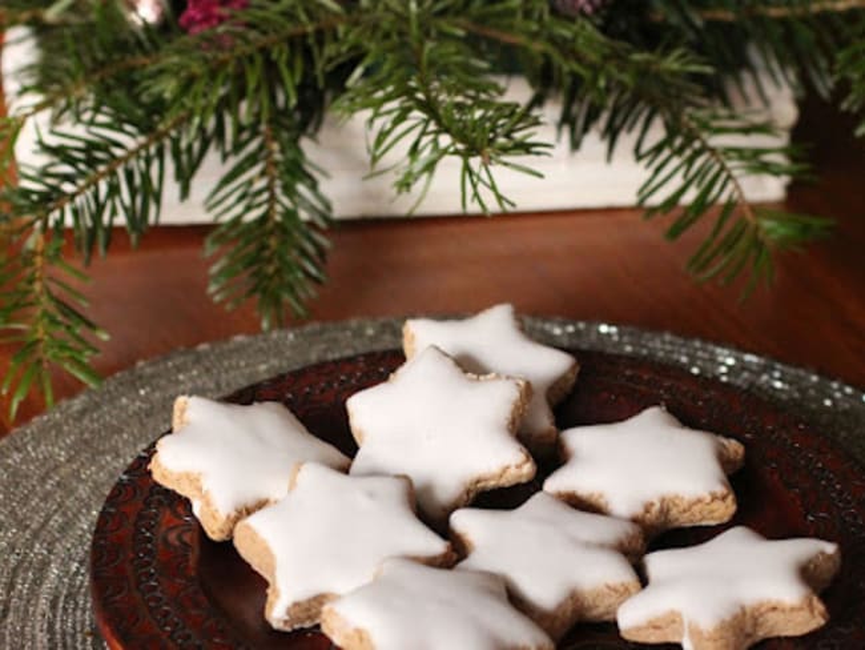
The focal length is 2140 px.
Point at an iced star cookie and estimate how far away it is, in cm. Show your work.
Pixel: (330, 538)
Endpoints: (253, 568), (413, 509)
Apparent size = sqrt((413 - 253)**2 + (568 - 509)**2) = 171 px
Actual size ~ 4.5 cm
Distance from the camera = focal length * actual size / apparent size = 2140 * 4.5 / 171 = 56.3 cm
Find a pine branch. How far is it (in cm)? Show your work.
Pixel: (268, 225)
Endpoints: (265, 326), (273, 113)
Apparent size = sqrt((273 - 265)**2 + (326 - 113)**2) = 213 px
Actual size ~ 7.8 cm
Distance from the camera = focal length * actual size / apparent size = 2140 * 7.8 / 213 = 78.4 cm
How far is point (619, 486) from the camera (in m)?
0.59
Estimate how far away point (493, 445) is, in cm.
59.9
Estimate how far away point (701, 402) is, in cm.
64.6
